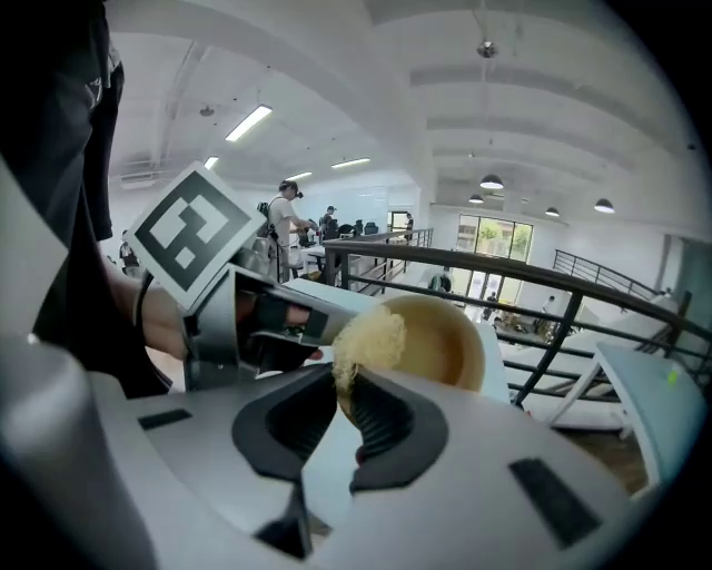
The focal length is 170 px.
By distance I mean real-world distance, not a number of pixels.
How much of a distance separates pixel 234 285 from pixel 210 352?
0.041 meters

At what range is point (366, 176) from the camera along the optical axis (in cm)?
460.9

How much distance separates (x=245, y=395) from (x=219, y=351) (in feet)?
0.099

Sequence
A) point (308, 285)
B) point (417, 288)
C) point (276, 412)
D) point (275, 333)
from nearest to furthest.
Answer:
point (276, 412) → point (275, 333) → point (417, 288) → point (308, 285)

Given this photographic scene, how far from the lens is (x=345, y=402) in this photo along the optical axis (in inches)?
3.80

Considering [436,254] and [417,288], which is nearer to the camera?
[436,254]

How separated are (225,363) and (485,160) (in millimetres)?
6157

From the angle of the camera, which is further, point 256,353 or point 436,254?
point 436,254

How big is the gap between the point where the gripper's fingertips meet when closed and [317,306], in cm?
4.0

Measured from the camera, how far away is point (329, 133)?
323.9 cm

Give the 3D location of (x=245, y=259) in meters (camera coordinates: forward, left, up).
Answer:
(0.091, 0.062, 0.014)

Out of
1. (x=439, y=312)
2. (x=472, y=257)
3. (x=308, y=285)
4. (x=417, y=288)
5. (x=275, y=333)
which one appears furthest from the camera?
(x=308, y=285)

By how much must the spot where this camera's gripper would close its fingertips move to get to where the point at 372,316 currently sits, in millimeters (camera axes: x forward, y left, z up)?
(16, -25, 28)

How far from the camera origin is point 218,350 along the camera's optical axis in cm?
7.4

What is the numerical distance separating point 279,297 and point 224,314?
33 mm

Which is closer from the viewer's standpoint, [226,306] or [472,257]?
[226,306]

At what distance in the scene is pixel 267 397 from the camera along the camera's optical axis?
0.061 meters

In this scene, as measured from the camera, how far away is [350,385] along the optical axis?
95mm

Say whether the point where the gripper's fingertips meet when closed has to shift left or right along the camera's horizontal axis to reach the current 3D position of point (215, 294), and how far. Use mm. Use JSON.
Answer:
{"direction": "left", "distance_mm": 57}

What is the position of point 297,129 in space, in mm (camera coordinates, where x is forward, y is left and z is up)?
(2967, 1153, 3535)

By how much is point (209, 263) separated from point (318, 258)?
211.0 cm

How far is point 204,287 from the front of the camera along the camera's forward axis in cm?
6.4

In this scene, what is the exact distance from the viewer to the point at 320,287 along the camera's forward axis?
3.331 ft

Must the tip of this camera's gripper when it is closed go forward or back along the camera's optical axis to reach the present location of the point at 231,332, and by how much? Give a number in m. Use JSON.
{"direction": "back", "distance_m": 0.032}

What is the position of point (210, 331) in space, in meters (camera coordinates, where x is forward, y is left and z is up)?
(0.071, 0.071, -0.025)

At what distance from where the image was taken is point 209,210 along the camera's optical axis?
66 millimetres

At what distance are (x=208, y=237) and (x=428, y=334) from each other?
169 mm
